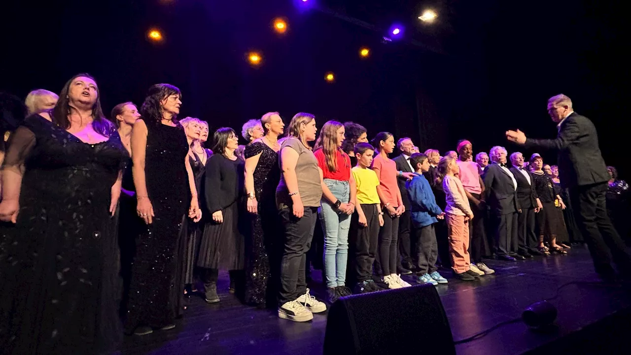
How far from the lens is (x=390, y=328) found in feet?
4.21

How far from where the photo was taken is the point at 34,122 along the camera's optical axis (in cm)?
165

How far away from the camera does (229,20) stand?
5828 mm

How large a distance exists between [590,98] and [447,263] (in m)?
5.60

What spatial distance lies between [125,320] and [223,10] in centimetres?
524

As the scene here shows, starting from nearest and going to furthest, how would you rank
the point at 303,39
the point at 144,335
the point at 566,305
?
the point at 144,335
the point at 566,305
the point at 303,39

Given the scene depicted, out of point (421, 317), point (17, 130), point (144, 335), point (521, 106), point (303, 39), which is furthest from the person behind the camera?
point (521, 106)

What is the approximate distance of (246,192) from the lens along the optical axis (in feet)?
9.77

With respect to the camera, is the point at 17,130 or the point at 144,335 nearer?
the point at 17,130

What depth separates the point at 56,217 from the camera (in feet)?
5.38

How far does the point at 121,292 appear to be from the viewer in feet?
7.25

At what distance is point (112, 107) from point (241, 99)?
2156 millimetres

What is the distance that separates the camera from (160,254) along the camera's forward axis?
2221 mm

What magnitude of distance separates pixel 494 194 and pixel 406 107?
12.1 feet

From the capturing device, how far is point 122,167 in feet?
6.36

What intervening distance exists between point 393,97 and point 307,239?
20.9 feet

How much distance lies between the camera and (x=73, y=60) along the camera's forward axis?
4.34 m

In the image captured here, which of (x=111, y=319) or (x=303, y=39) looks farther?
(x=303, y=39)

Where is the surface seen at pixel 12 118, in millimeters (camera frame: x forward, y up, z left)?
(2055, 368, 1886)

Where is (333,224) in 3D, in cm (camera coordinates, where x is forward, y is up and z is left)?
(290, -42, -15)

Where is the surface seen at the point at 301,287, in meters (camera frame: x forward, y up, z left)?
(2.71, -0.90, 0.12)

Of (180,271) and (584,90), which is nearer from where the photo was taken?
(180,271)

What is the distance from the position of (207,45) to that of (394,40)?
406cm
